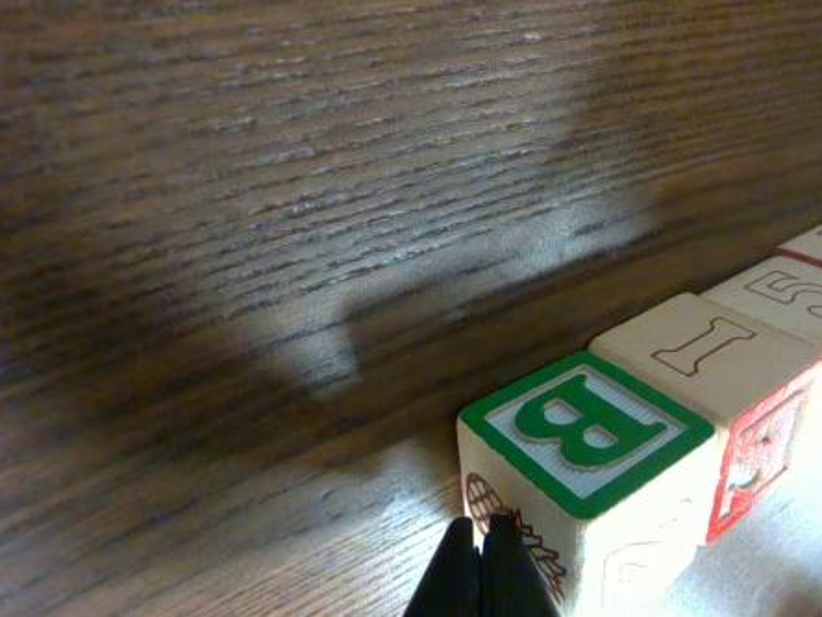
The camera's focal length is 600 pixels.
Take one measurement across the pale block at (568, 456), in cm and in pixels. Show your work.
Actual size ≈ 4.3 cm
Endpoints: (500, 391), (684, 568)
Size in pixels = √((684 - 500)² + (568 - 391)²) = 255 px
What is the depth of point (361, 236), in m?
0.08
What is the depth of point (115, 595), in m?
0.08
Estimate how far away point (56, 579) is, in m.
0.07
